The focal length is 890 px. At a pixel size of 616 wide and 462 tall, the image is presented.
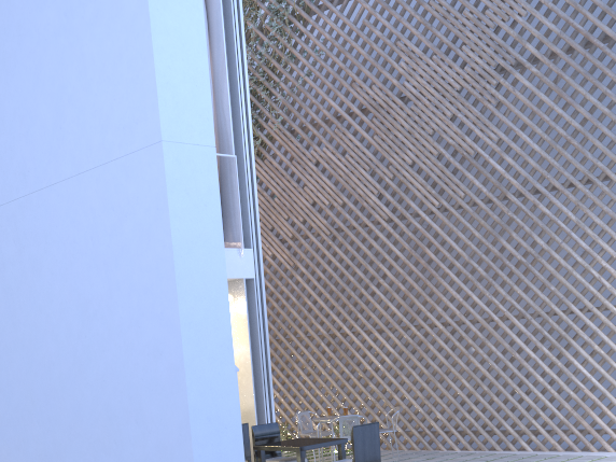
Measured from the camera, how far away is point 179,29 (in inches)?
108

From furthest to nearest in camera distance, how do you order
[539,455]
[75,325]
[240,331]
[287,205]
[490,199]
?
1. [287,205]
2. [490,199]
3. [539,455]
4. [240,331]
5. [75,325]

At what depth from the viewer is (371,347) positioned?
6.95 m

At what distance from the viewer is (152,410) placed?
2.68 meters

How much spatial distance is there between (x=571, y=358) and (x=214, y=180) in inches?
151

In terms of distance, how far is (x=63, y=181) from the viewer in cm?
302

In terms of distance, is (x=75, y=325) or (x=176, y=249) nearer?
(x=176, y=249)

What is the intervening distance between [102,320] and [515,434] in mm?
3989

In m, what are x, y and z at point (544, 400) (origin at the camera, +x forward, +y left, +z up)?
(5.99, -1.59, -1.09)

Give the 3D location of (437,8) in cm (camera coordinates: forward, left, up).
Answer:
(673, -84, 136)

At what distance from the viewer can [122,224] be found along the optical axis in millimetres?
2783

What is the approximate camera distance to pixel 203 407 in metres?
2.59

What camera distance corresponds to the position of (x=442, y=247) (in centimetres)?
657

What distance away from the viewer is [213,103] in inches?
217

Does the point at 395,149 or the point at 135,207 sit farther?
the point at 395,149

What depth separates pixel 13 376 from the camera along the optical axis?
3.30 meters

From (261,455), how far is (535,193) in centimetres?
278

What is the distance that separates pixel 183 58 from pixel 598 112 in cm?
504

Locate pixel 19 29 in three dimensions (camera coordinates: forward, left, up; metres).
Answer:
(3.18, 0.93, 0.61)

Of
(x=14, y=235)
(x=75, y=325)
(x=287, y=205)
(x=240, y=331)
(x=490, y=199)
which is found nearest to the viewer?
(x=75, y=325)

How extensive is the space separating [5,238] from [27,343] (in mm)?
374

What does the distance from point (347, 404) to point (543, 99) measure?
142 inches

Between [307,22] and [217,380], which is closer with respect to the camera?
[217,380]
